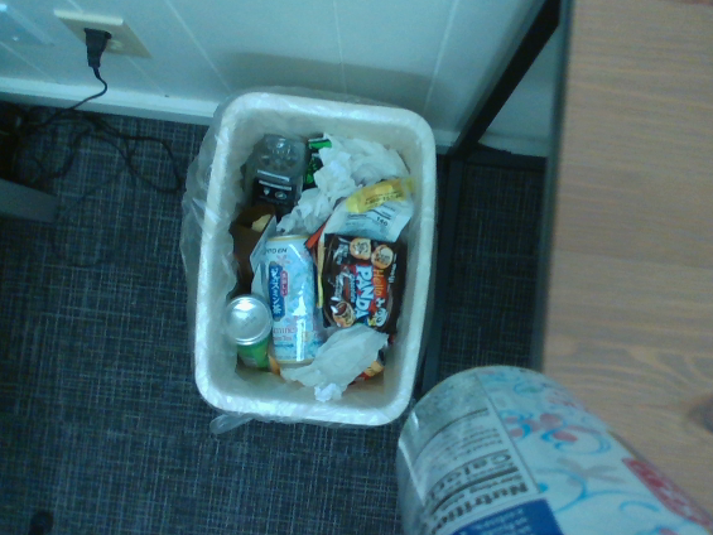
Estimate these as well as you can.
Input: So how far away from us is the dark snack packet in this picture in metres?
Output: 0.793 m
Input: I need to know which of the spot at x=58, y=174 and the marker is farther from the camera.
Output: I don't see the marker anywhere in the frame.
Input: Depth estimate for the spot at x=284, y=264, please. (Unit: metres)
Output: 0.814 m
